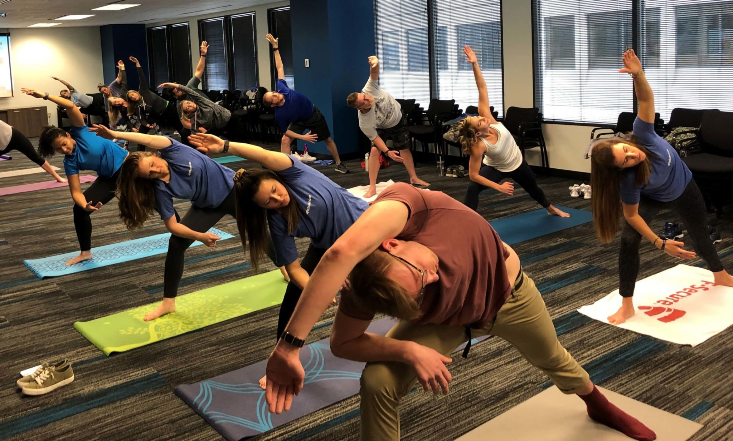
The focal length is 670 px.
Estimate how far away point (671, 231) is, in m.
4.789
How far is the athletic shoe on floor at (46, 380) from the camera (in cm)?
305.5
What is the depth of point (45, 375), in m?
3.047
